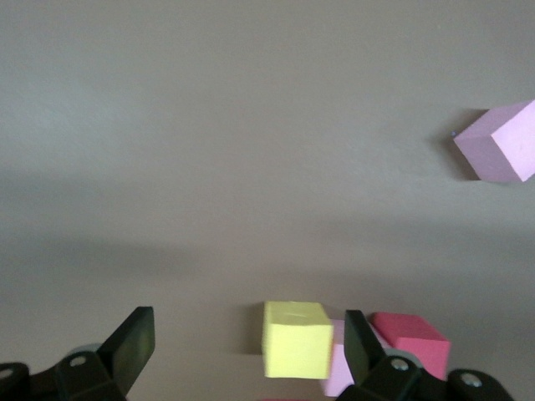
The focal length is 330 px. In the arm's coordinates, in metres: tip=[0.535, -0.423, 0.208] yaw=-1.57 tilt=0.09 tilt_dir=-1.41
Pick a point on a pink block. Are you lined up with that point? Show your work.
Pink block: pixel (338, 376)
Where the gripper would land: (245, 244)
Offset right in the picture ≈ 0.093 m
Offset up in the picture ≈ -0.132 m
Picture right, in the arm's axes = (cos(yaw), sin(yaw)) = (cos(-1.57), sin(-1.57)) = (0.001, -1.000)
Picture up, in the arm's axes = (-sin(yaw), cos(yaw)) = (1.000, 0.001)
Move = offset right × picture right + offset up × picture up = 0.093 × (0.001, -1.000) + (-0.132) × (1.000, 0.001) = (-0.132, -0.093) m
New position = tip + move = (0.535, -0.423) + (-0.132, -0.093) = (0.403, -0.516) m
Distance to move = √((-0.132)² + (-0.093)²) = 0.161 m
Lined up (within 0.02 m)? 0.161 ≥ 0.02, so no
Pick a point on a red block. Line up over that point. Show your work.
Red block: pixel (412, 341)
Where the gripper would land: (245, 244)
Offset right in the picture ≈ 0.173 m
Offset up in the picture ≈ -0.098 m
Picture right, in the arm's axes = (cos(yaw), sin(yaw)) = (cos(-1.57), sin(-1.57)) = (0.001, -1.000)
Picture up, in the arm's axes = (-sin(yaw), cos(yaw)) = (1.000, 0.001)
Move = offset right × picture right + offset up × picture up = 0.173 × (0.001, -1.000) + (-0.098) × (1.000, 0.001) = (-0.098, -0.173) m
New position = tip + move = (0.535, -0.423) + (-0.098, -0.173) = (0.437, -0.596) m
Distance to move = √((-0.098)² + (-0.173)²) = 0.199 m
Lined up to begin with (within 0.02 m)? 0.199 ≥ 0.02, so no
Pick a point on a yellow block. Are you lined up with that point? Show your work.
Yellow block: pixel (294, 337)
Where the gripper would land: (245, 244)
Offset right in the picture ≈ 0.047 m
Offset up in the picture ≈ -0.085 m
Picture right, in the arm's axes = (cos(yaw), sin(yaw)) = (cos(-1.57), sin(-1.57)) = (0.001, -1.000)
Picture up, in the arm's axes = (-sin(yaw), cos(yaw)) = (1.000, 0.001)
Move = offset right × picture right + offset up × picture up = 0.047 × (0.001, -1.000) + (-0.085) × (1.000, 0.001) = (-0.085, -0.047) m
New position = tip + move = (0.535, -0.423) + (-0.085, -0.047) = (0.450, -0.470) m
Distance to move = √((-0.085)² + (-0.047)²) = 0.097 m
Lined up (within 0.02 m)? 0.097 ≥ 0.02, so no
